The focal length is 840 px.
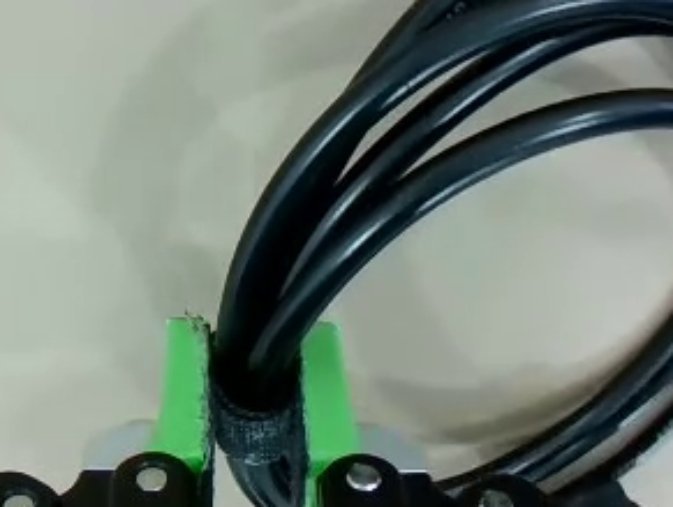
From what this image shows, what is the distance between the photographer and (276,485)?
162 millimetres

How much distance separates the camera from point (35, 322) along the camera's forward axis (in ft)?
0.61

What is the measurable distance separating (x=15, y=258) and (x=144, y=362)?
40 mm

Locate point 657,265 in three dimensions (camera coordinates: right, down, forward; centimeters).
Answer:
(7.6, 0.4, 18.9)

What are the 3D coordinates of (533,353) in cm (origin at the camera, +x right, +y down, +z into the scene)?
(4.8, 2.4, 20.0)

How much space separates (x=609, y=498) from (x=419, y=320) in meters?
0.07

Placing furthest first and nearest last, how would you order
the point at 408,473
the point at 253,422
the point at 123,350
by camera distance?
the point at 123,350
the point at 253,422
the point at 408,473

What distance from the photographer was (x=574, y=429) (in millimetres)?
202

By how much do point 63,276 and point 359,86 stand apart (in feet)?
0.29

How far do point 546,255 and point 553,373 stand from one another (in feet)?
0.12

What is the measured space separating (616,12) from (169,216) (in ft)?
0.32

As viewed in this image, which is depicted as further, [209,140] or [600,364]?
[600,364]

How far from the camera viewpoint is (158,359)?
19.3 cm

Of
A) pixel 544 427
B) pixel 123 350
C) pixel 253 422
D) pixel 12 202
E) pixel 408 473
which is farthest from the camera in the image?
pixel 544 427

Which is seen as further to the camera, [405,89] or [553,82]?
[553,82]

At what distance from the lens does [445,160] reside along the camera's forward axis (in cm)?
13.0

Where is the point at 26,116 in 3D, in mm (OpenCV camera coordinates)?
(-62, -27, 158)

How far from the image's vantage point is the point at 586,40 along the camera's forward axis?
0.435 ft

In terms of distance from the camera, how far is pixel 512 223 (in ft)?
0.59

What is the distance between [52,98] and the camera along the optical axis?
0.16m

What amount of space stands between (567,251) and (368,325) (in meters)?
0.05

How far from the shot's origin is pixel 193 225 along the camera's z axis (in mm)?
174
